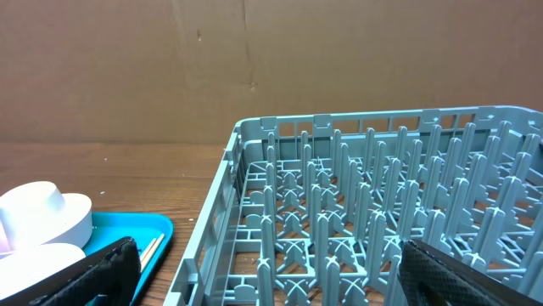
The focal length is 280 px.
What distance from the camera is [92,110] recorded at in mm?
694

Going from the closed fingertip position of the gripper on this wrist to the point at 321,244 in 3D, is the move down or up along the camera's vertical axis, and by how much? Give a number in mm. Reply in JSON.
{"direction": "down", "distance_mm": 53}

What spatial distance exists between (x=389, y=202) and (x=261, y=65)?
361 millimetres

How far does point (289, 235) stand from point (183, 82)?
1.406 feet

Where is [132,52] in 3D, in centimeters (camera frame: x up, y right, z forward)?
(22.0, -30.2, 60.6)

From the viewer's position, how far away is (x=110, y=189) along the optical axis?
0.51 m

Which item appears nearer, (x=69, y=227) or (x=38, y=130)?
(x=69, y=227)

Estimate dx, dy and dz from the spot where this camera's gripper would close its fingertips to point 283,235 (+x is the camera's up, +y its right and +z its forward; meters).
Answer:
(-0.072, 0.019, 0.255)

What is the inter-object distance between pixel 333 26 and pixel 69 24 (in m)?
0.57

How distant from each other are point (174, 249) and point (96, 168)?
0.35 m

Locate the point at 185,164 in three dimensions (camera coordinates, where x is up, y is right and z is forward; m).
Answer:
(-0.027, -0.176, 0.581)

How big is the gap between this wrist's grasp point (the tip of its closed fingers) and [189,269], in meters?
0.14

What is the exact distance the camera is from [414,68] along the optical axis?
519mm

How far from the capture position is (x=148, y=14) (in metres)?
0.56

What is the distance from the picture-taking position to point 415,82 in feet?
1.74

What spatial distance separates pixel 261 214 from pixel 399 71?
379 millimetres

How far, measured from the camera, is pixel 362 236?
319 millimetres

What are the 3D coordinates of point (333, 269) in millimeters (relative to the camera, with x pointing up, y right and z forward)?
(-88, 49, 206)

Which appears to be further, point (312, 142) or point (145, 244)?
point (312, 142)

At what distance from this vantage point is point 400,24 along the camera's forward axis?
49.2cm

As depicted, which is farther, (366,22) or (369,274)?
(366,22)

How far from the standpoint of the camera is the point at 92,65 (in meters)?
0.64

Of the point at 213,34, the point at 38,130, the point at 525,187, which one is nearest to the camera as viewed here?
the point at 525,187

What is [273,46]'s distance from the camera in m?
0.55

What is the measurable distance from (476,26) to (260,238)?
1.674ft

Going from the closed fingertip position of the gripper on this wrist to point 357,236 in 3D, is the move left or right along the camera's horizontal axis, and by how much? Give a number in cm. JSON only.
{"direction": "right", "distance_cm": 10.4}

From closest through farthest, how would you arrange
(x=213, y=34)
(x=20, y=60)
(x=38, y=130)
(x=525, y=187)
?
(x=525, y=187) < (x=213, y=34) < (x=20, y=60) < (x=38, y=130)
